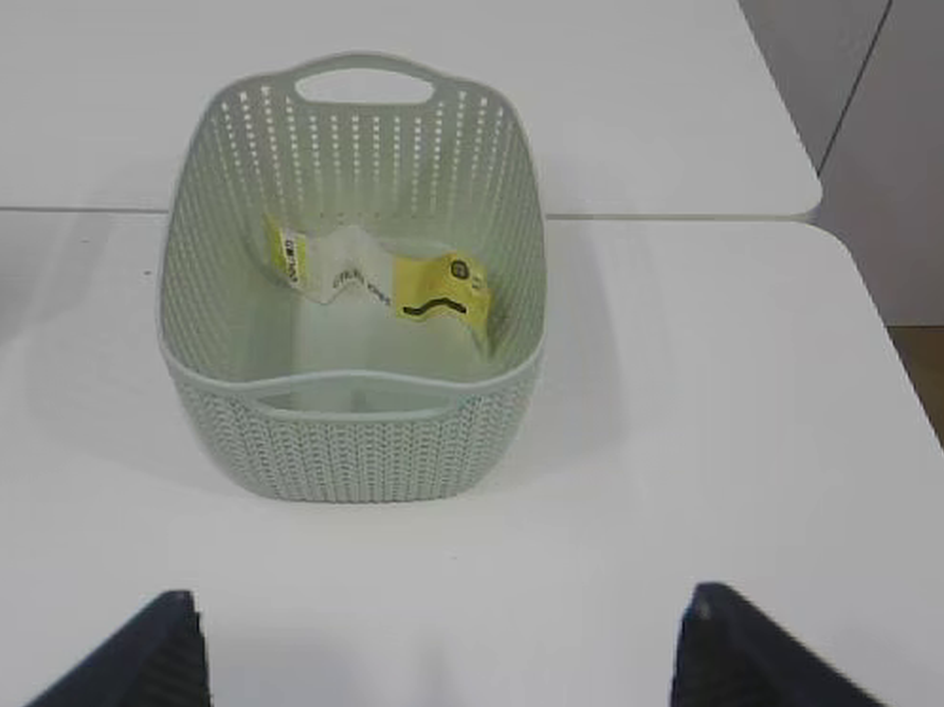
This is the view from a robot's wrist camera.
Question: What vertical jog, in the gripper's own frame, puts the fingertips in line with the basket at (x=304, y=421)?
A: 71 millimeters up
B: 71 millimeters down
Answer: B

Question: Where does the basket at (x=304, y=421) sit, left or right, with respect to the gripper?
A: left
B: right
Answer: A

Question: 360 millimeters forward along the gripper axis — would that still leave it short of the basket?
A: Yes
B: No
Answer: B

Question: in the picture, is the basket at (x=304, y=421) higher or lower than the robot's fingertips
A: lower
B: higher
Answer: B

